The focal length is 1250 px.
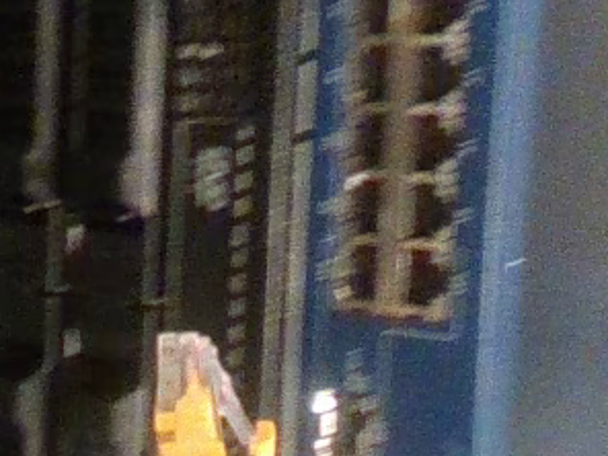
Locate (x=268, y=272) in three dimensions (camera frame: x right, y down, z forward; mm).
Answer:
(-8, 10, 274)

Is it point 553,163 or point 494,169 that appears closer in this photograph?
point 494,169

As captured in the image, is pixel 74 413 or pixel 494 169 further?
pixel 74 413

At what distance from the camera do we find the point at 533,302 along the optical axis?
0.288m

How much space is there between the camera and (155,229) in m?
0.285

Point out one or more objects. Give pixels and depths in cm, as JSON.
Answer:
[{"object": "blue switch", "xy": [561, 148], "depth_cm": 29.6}]

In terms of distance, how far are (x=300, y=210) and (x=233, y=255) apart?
1.8 centimetres

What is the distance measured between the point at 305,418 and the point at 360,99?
72 mm

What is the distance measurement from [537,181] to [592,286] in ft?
0.201

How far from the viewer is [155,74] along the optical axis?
0.281m

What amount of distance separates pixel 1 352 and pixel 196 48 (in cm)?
9.2

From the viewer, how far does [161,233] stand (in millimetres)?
284

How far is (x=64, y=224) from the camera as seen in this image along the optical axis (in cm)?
29.6

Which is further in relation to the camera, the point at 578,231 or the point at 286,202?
the point at 578,231

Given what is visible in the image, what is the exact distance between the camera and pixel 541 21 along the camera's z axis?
27.3cm

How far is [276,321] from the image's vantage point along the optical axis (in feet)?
0.911

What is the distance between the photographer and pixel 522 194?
10.73 inches

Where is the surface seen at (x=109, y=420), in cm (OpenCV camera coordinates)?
(-4.5, 4.5, 29.1)
